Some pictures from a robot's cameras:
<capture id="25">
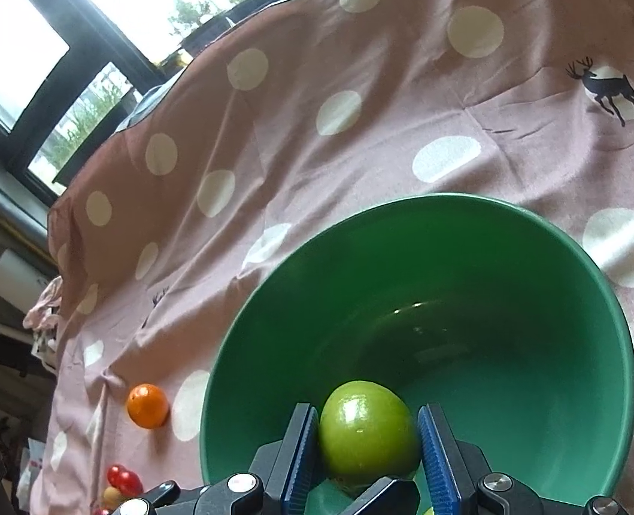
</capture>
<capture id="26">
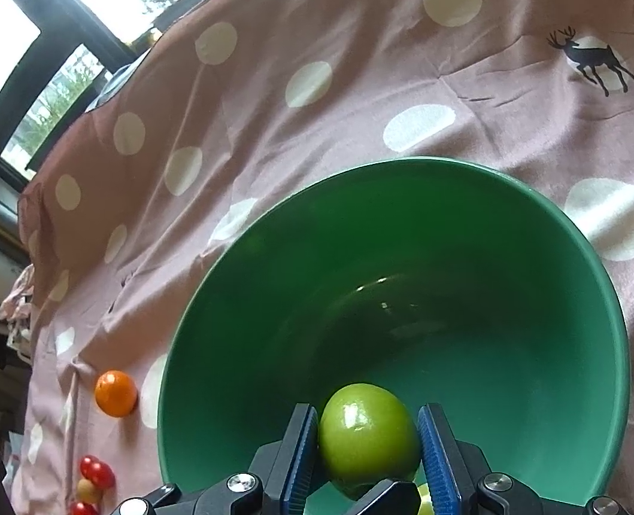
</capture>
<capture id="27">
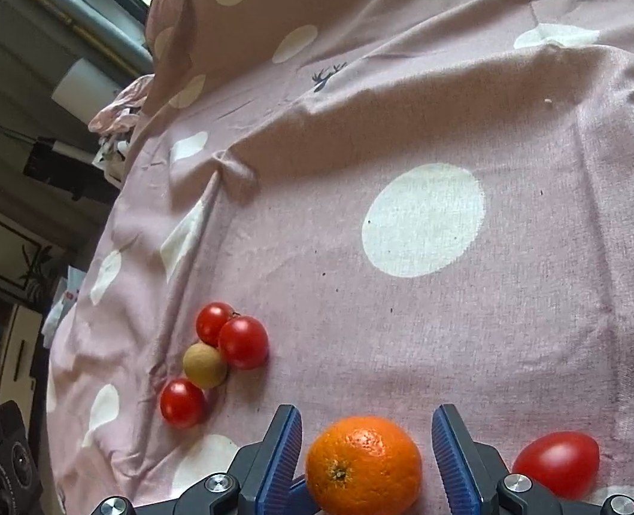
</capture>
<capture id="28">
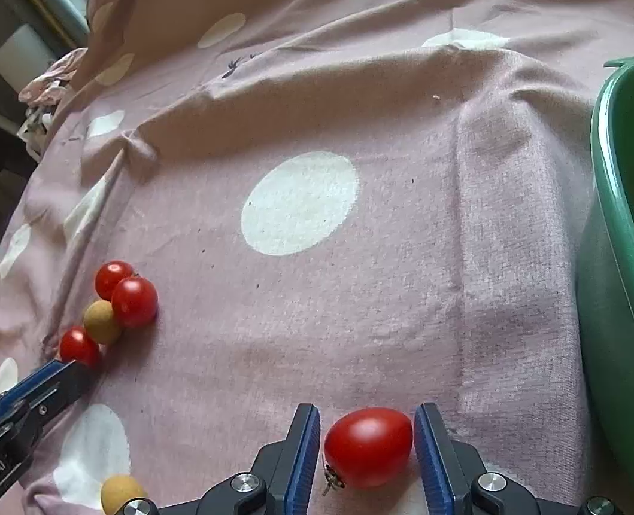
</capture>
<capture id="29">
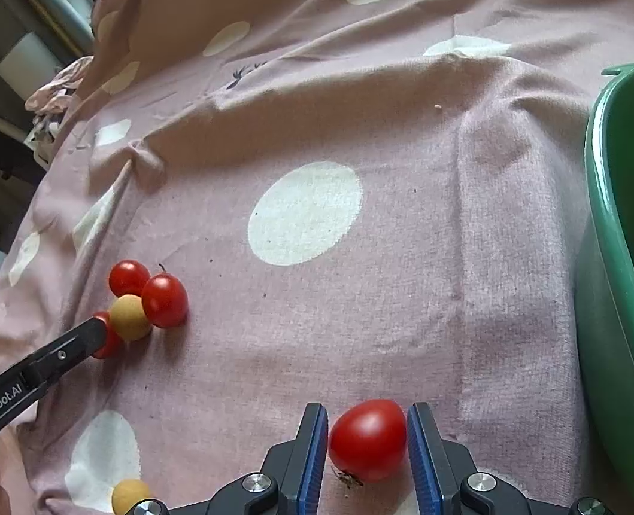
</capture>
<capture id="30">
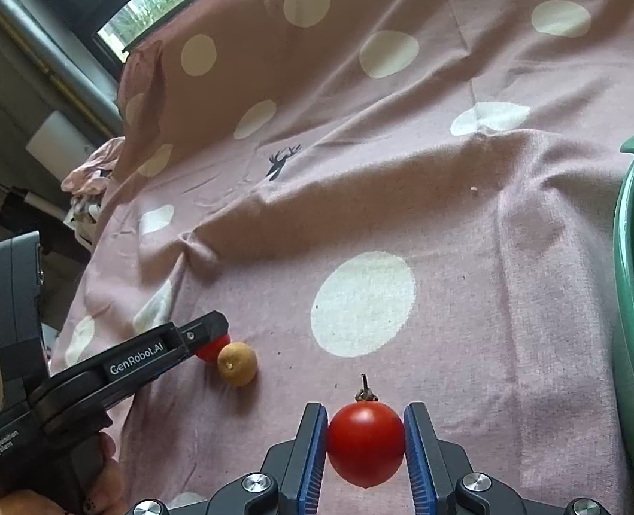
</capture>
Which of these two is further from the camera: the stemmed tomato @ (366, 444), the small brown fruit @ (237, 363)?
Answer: The small brown fruit
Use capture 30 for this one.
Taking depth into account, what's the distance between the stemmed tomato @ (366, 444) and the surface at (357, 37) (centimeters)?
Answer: 44.0 centimeters
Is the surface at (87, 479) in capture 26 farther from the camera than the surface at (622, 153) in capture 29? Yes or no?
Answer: Yes
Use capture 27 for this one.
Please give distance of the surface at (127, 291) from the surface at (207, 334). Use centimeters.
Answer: 17.6 centimeters
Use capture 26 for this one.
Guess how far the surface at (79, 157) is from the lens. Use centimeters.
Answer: 55.3 centimeters
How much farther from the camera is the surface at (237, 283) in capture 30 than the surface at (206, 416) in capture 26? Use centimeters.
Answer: 11.0 centimeters
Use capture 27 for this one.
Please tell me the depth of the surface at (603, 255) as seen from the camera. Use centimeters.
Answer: 10.8 centimeters
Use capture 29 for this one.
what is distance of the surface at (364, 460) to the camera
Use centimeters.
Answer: 10.4 centimeters
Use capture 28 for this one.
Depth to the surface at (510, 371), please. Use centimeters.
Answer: 10.1 centimeters
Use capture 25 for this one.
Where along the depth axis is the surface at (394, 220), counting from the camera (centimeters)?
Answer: 20.5 centimeters
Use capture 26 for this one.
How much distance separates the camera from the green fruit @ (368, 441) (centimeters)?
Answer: 9.7 centimeters
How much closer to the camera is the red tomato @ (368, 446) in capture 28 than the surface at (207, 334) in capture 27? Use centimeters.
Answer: 10.7 centimeters
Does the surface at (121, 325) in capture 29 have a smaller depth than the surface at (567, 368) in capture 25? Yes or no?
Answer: No
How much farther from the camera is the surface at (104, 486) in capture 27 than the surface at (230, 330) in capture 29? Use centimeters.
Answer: 4.9 centimeters
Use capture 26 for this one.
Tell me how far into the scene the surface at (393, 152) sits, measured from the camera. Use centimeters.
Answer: 30.4 centimeters
